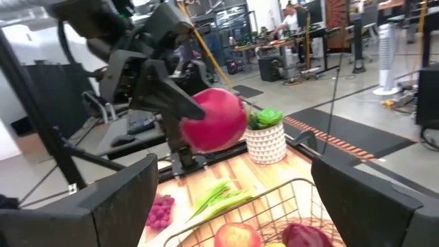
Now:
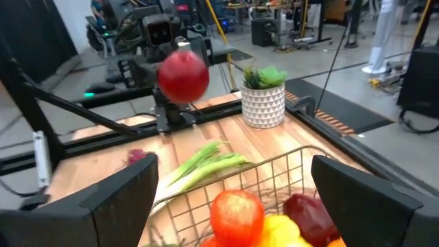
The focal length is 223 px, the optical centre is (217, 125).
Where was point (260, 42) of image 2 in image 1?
[268, 78]
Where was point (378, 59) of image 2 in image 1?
[387, 81]
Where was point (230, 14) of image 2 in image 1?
[238, 55]
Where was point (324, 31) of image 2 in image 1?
[329, 60]
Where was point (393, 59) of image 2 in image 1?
[403, 79]
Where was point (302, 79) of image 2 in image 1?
[314, 109]
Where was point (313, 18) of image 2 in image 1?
[317, 49]
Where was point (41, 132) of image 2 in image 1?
[75, 184]
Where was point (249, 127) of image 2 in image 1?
[255, 164]
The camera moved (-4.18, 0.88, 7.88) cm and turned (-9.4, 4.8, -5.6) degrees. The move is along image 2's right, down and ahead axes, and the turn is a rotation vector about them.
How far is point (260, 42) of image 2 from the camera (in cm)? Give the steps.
Same point in image 1: (268, 78)
Lens distortion: small
Corrected for the turn = (268, 78) rotated by (9.4, -4.8, 5.6) degrees = (257, 44)
Shift in x = 257 - 260 = -3 px, too small to triangulate
Depth ~ 495.1 cm
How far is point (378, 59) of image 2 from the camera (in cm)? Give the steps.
Same point in image 1: (387, 81)
Lens distortion: small
Corrected for the turn = (387, 81) rotated by (9.4, -4.8, 5.6) degrees = (370, 61)
Shift in x = 370 - 378 = -8 px, too small to triangulate
Depth ~ 291.8 cm
